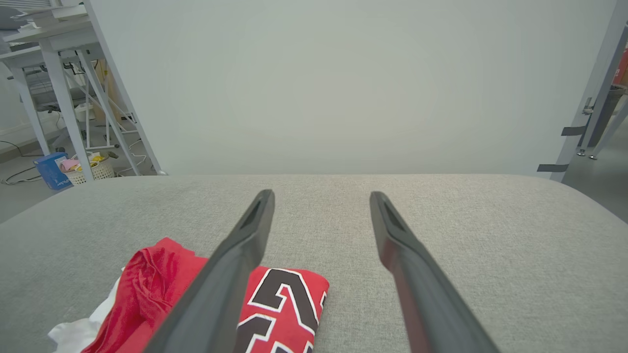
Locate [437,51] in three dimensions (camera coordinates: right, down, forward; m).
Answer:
(0.265, -0.264, 0.501)

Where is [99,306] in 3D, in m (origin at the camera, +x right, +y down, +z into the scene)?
(-0.217, 0.133, 0.237)

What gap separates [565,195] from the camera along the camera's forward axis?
1.175 feet

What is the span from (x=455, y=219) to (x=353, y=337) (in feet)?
0.675

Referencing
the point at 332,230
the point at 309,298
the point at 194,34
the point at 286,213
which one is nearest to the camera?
the point at 309,298

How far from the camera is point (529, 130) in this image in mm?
533

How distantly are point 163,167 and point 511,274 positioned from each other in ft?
3.202

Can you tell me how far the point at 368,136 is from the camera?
24.65 inches

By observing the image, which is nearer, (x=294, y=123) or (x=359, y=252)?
(x=359, y=252)

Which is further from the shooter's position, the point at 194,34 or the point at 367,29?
the point at 194,34

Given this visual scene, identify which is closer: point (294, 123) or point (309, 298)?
point (309, 298)

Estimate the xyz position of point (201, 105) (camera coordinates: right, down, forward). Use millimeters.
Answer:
(-320, -205, 694)

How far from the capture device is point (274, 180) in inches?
18.29

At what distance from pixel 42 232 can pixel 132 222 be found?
0.171 metres

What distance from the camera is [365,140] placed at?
0.633 m

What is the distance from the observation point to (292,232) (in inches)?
12.44

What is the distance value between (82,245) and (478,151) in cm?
79.2

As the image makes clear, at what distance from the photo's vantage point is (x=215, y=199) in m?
0.410

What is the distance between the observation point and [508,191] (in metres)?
0.370

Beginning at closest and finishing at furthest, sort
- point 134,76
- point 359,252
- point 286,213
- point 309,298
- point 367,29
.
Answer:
point 309,298 < point 359,252 < point 286,213 < point 367,29 < point 134,76

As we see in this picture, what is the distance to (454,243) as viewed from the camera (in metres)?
0.277

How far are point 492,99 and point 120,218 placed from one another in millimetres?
762

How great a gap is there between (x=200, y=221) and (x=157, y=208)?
0.106 metres
